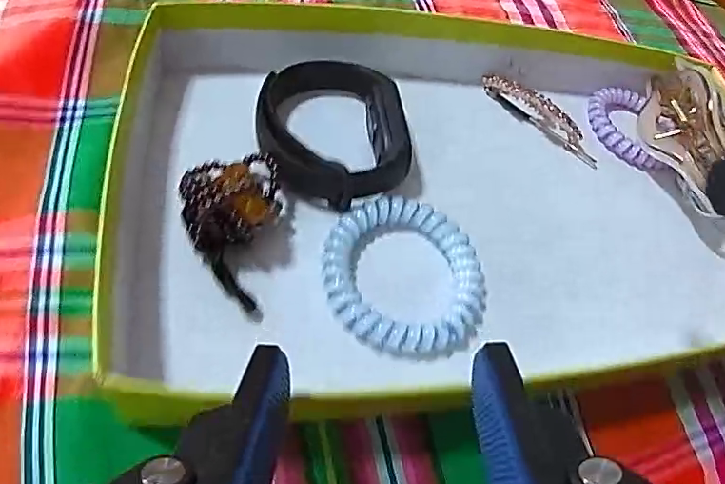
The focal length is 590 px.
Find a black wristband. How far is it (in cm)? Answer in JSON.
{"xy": [309, 175], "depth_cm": 19.1}
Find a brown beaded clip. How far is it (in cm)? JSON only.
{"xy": [541, 110], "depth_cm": 25.3}
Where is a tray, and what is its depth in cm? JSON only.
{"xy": [605, 283], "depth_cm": 20.9}
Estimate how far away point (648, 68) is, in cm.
26.8
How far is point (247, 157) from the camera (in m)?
0.196
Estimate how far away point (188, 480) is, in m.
0.076
